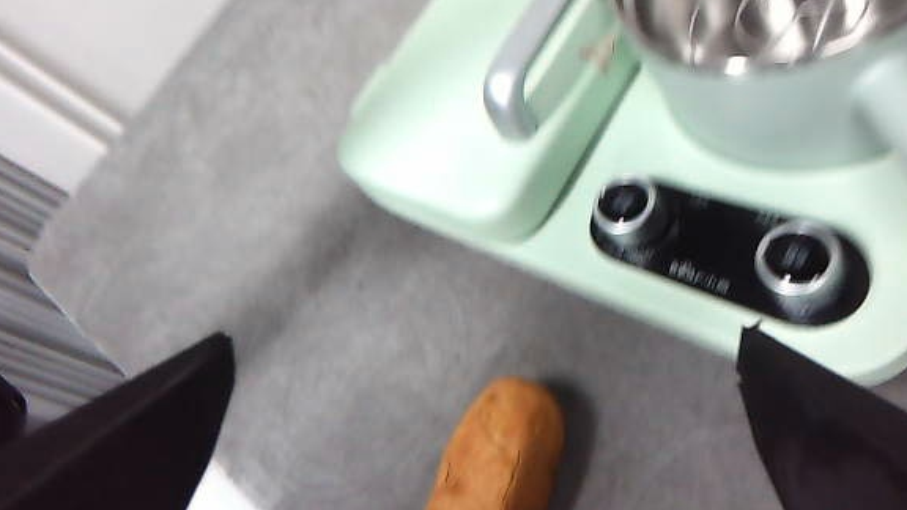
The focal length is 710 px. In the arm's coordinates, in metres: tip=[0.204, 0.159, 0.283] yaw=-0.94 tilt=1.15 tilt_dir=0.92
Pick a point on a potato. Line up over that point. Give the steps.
Potato: at (496, 468)
Going straight down, the gripper lands: below the picture
Error right in the picture ≈ -0.120 m
Error up in the picture ≈ 0.059 m
Picture right, in the arm's axes = (cos(yaw), sin(yaw)) = (cos(-0.94), sin(-0.94)) = (0.590, -0.808)
Picture up, in the arm's axes = (-sin(yaw), cos(yaw)) = (0.808, 0.590)
Move = error right × picture right + error up × picture up = -0.120 × (0.590, -0.808) + 0.059 × (0.808, 0.590) = (-0.023, 0.132) m
Target = tip + move = (0.204, 0.159) + (-0.023, 0.132) = (0.181, 0.291) m
Distance to move = √((-0.023)² + 0.132²) = 0.134 m
Already lined up (within 0.02 m)? 0.134 ≥ 0.02, so no
